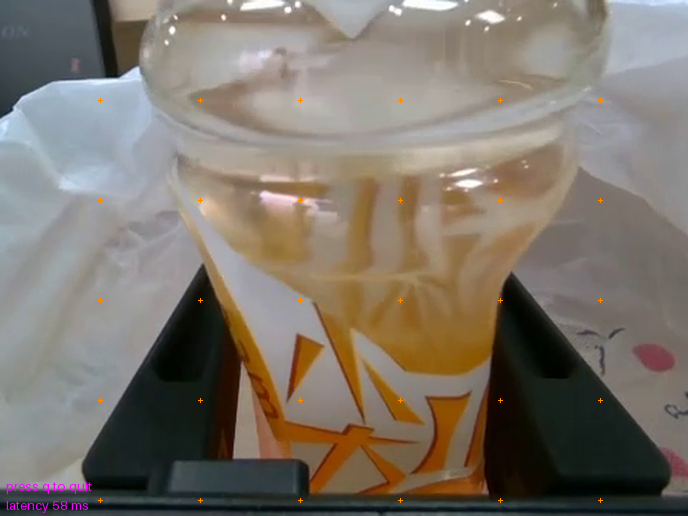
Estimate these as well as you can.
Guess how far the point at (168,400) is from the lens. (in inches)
2.9 in or so.
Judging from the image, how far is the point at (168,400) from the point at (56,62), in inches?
Around 11.7 in, point to point.
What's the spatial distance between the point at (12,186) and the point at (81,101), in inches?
Approximately 1.1 in.
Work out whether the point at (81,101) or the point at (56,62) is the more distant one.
Probably the point at (56,62).
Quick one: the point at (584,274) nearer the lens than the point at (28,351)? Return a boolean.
false
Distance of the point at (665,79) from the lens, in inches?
I'd estimate 5.0 in.
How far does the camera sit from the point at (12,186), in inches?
4.2 in or so.
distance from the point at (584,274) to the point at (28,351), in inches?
Approximately 9.5 in.
